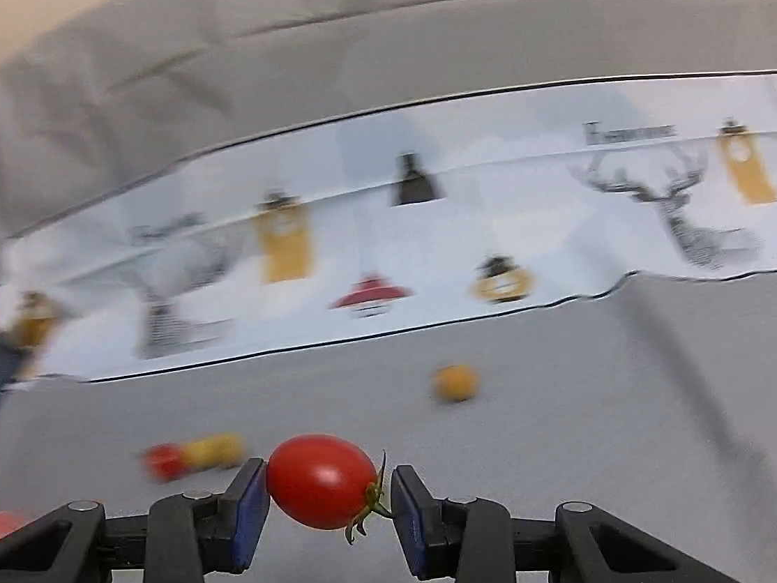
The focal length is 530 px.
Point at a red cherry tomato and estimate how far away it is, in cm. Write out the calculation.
Location: (323, 480)
Edge pixels: (266, 463), (381, 502)
Size in pixels = √((381 − 266)² + (502 − 463)²) = 121 px
True size ≈ 3.2 cm
Depth = focal length × true size ÷ size in pixels = 530 × 3.2 ÷ 121 = 14.0 cm
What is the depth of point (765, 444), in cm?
25.4
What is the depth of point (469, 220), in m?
0.573
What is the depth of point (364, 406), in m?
0.417
